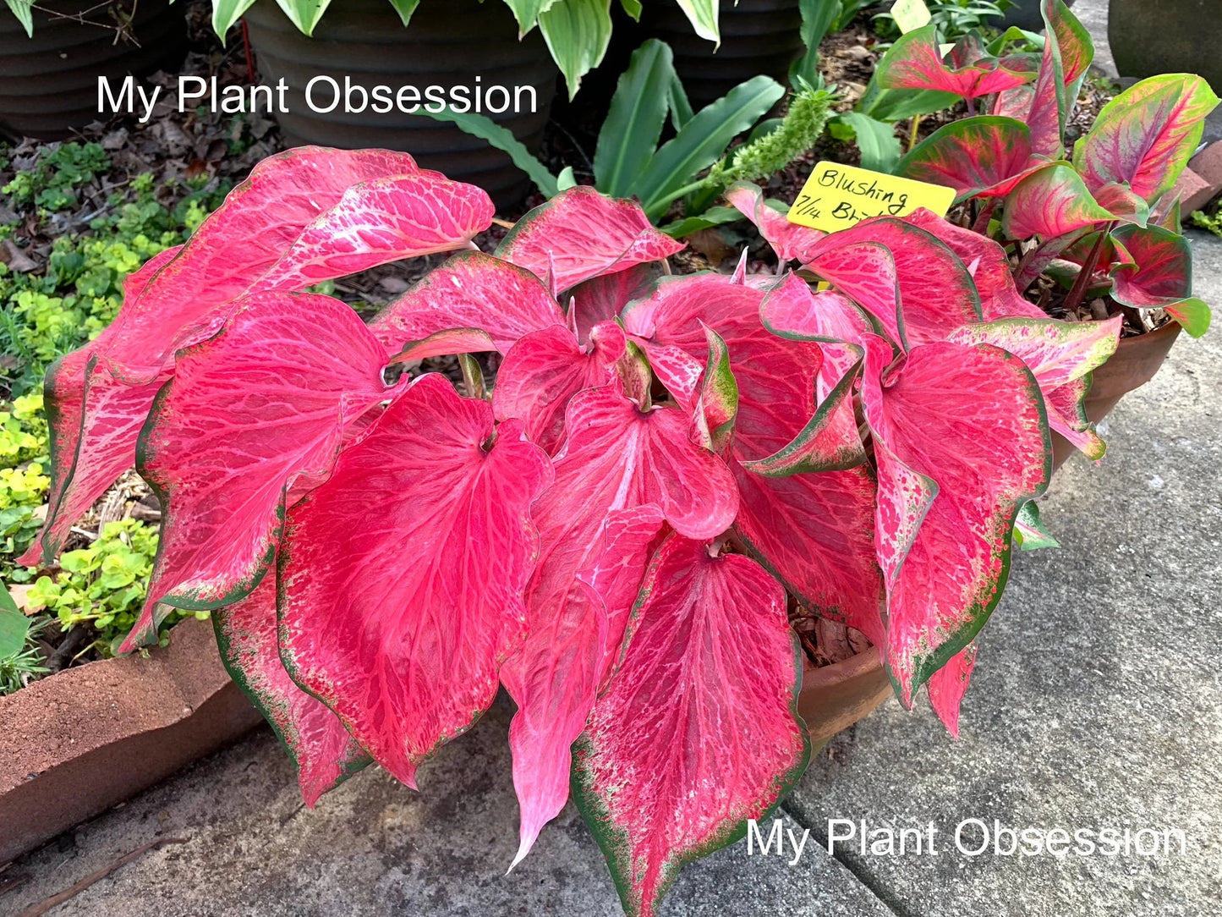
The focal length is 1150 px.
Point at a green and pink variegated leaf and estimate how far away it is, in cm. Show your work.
Pixel: (412, 573)
Opposite edges: (368, 749), (456, 392)
Apparent size = √((456 - 368)² + (749 - 392)²) = 368 px
Real size ≈ 14.2 cm
Depth = focal length × real size / apparent size = 1150 × 14.2 / 368 = 44.4 cm
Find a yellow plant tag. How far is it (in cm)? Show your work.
Pixel: (862, 197)
Opposite edges: (793, 202), (953, 194)
Apparent size = √((953 - 793)² + (202 - 194)²) = 160 px
Real size ≈ 8.5 cm
Depth = focal length × real size / apparent size = 1150 × 8.5 / 160 = 61.1 cm
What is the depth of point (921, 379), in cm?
46.4
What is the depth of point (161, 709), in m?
0.60
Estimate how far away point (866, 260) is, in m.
0.49
